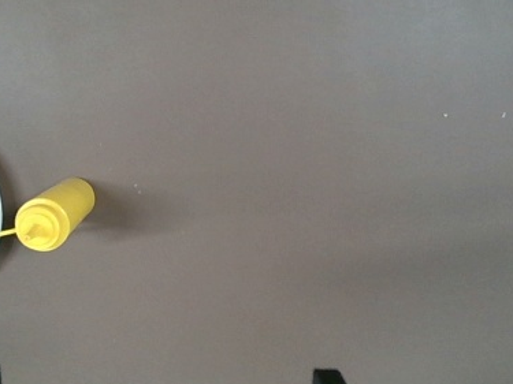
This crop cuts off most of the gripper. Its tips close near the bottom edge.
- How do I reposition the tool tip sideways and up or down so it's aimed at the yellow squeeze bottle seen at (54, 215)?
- 10.9 cm left and 0.3 cm up
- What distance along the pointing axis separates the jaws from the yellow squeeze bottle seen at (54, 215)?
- 29.5 cm
